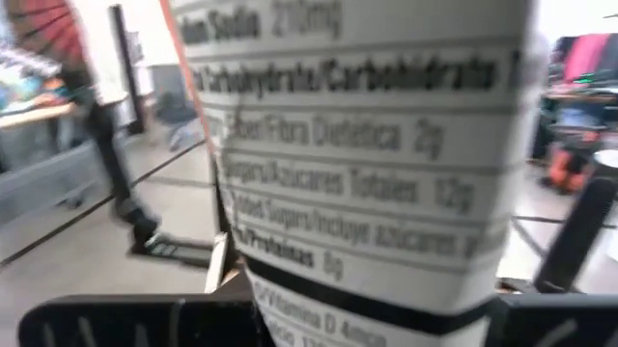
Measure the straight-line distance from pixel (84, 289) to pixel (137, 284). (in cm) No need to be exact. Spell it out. twenty-eight centimetres
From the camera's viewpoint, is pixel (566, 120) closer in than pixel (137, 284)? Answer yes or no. no
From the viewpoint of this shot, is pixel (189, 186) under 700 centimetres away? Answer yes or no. yes
